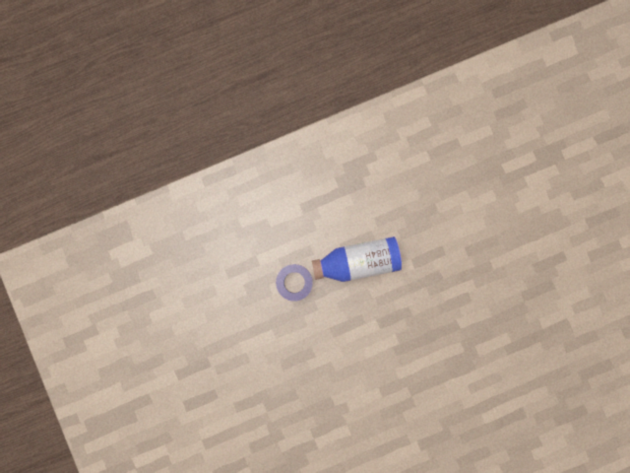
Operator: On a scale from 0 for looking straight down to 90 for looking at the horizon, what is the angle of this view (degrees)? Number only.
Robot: 3
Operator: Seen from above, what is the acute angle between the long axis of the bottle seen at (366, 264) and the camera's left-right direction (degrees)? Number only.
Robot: 11
